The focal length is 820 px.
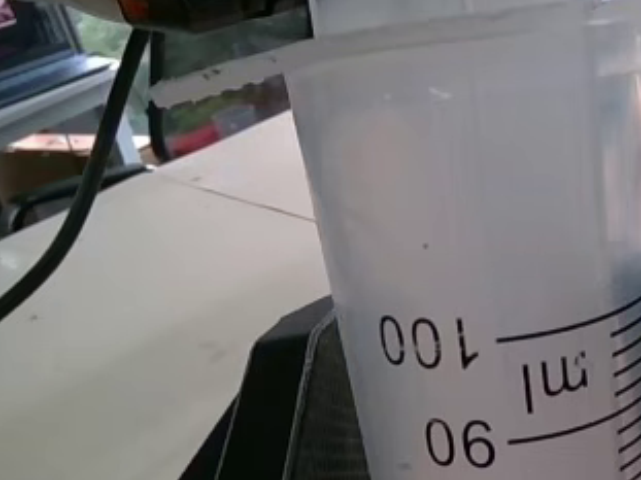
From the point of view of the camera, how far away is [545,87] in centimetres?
6.8

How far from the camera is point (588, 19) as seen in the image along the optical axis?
6.7 centimetres

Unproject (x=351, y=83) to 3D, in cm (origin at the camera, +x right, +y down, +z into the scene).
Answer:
(0.3, -1.4, 7.2)

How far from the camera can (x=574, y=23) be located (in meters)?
0.07

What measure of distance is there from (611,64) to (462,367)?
1.18 inches

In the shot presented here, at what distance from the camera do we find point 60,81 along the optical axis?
104.6cm

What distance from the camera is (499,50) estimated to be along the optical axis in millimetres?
67

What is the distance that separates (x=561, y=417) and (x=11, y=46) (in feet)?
3.60

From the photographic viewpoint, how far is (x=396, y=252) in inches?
2.90

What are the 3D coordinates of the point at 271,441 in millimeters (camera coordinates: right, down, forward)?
(-4, 17, 70)

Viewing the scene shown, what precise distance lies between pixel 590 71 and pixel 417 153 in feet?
0.05

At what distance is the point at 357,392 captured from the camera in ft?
0.27

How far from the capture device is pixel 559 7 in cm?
6.7

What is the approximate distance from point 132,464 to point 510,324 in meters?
0.23

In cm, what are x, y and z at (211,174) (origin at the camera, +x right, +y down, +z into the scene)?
(-7.1, -4.4, 56.2)

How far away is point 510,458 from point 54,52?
110.3 cm

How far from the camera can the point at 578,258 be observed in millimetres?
71
